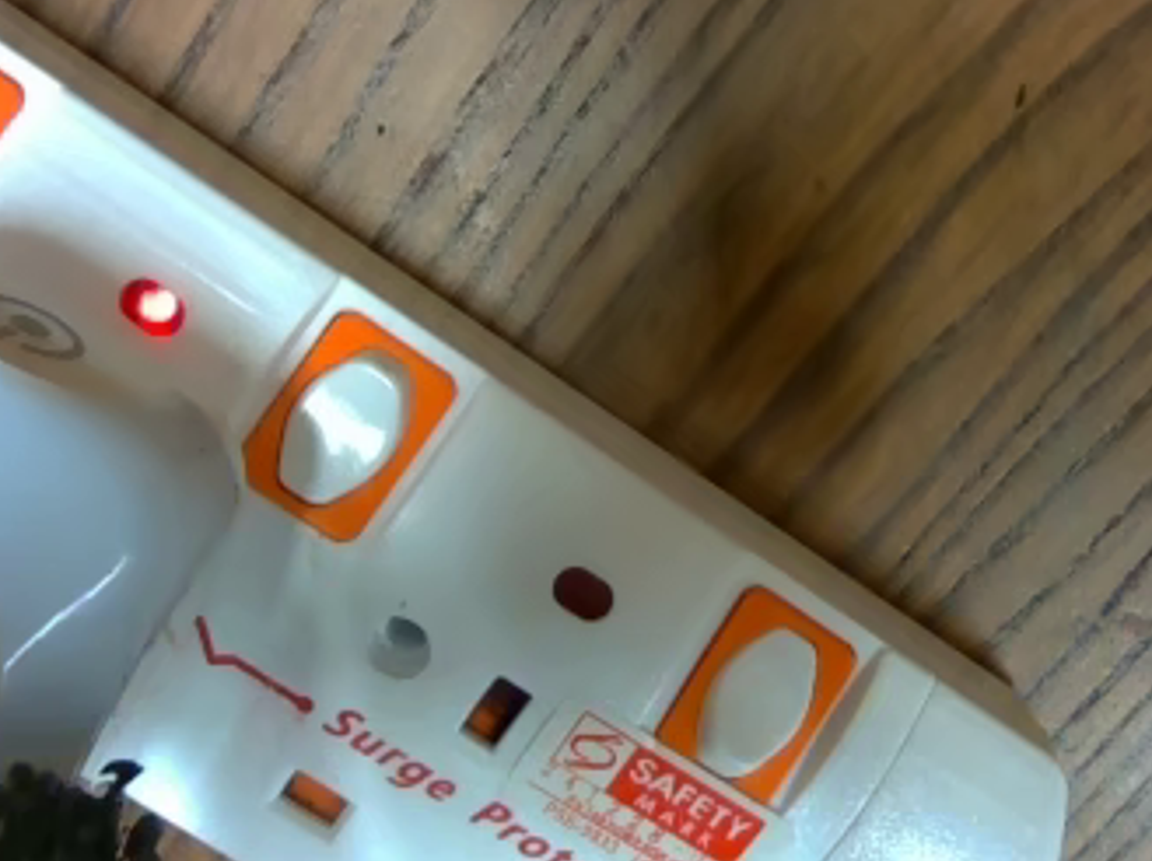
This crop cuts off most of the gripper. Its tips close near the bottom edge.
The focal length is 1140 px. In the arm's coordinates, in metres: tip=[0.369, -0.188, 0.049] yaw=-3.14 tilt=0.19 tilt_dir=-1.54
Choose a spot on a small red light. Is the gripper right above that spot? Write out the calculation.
Small red light: at (152, 299)
Where the gripper would land: (667, 673)
Offset right in the image ~ -0.054 m
Offset up in the image ~ 0.041 m
Image right, in the arm's axes = (cos(yaw), sin(yaw)) = (cos(-3.14), sin(-3.14)) = (-1.000, -0.002)
Image up, in the arm's axes = (-sin(yaw), cos(yaw)) = (0.002, -1.000)
Move = offset right * image right + offset up * image up = -0.054 * (-1.000, -0.002) + 0.041 * (0.002, -1.000) = (0.054, -0.041) m
Target = tip + move = (0.369, -0.188) + (0.054, -0.041) = (0.423, -0.229) m
Distance to move = sqrt(0.054**2 + (-0.041)**2) = 0.068 m
Lined up (within 0.02 m)? 0.068 >= 0.02, so no
